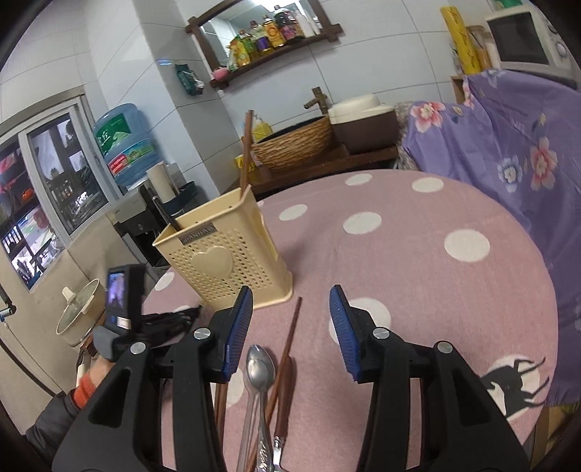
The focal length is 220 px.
Question: How far away does the brown chopstick seen at (246, 152) sit from the point where this was shot?
Answer: 275 mm.

Question: In terms of depth, which comes first from the camera: the wicker basket seen at (294, 145) or the metal spoon seen at (258, 366)?
Answer: The metal spoon.

Question: If I'm looking through this camera, how far away is the holder seen at (224, 253)?
Answer: 262 mm.

Question: Is pixel (310, 363) or is pixel (298, 396) the farther one from the camera?
Answer: Pixel (310, 363).

Question: What distance is pixel (350, 336) from the camera at?
Answer: 81 mm.

Question: Pixel (430, 111) or pixel (129, 166): which one is nearer the camera?
Answer: Pixel (430, 111).

Question: From this vantage point, how far off is pixel (284, 381)?
Answer: 199 mm.

Question: Compute the norm of the vector from the holder seen at (224, 253) to the wicker basket seen at (294, 145).
Answer: 653 mm.

